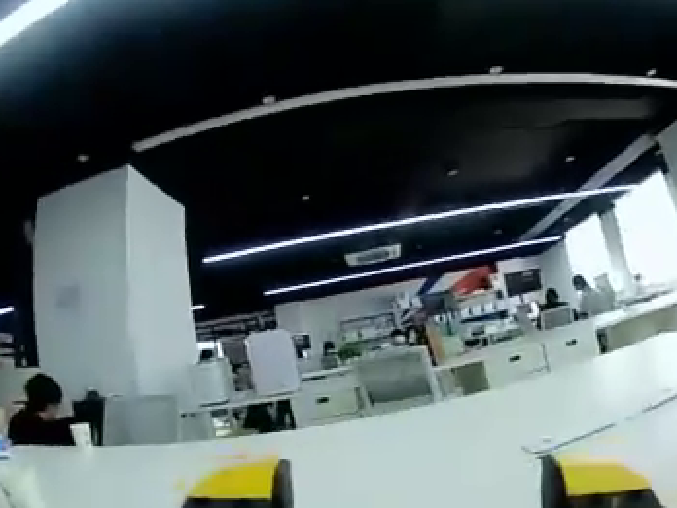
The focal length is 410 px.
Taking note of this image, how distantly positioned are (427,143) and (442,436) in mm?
3252

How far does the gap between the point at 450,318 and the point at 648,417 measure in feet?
14.218

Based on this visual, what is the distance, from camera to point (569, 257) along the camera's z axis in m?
4.602

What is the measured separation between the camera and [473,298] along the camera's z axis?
461.5 centimetres

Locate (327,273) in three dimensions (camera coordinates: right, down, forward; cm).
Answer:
(-13.4, 23.6, 505.8)

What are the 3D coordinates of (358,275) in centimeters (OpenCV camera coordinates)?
(24.1, 25.3, 488.6)

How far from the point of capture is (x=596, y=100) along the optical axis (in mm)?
3092

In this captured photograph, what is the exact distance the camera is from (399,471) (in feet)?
1.700

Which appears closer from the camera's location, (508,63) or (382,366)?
(382,366)

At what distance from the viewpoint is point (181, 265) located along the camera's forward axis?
3.528 meters

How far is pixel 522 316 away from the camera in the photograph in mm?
4311

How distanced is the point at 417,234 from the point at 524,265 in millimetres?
1386

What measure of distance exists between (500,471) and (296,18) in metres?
2.444

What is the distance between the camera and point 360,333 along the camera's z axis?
15.432 feet

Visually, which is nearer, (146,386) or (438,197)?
(146,386)

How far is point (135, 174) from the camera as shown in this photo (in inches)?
115.27

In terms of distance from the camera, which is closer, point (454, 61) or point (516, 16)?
point (516, 16)

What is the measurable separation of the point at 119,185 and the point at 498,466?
3.110 m

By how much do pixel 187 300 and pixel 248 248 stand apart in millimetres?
1556

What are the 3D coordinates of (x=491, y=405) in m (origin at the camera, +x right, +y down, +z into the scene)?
(0.327, 0.336, 0.815)

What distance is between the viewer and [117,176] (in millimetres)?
2810

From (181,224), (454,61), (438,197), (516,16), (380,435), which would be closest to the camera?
(380,435)

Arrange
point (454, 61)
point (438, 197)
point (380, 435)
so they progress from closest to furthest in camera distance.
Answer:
1. point (380, 435)
2. point (454, 61)
3. point (438, 197)
